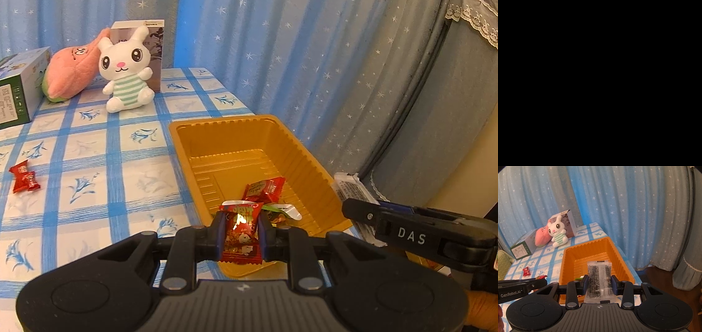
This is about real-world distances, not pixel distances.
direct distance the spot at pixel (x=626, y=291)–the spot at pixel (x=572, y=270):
342 mm
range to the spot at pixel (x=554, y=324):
37 mm
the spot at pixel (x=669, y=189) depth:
559 mm
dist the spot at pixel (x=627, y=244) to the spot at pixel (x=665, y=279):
750 mm
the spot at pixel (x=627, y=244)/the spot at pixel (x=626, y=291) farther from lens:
The spot at pixel (x=627, y=244)
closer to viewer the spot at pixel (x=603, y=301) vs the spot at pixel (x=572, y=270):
The spot at pixel (x=603, y=301)
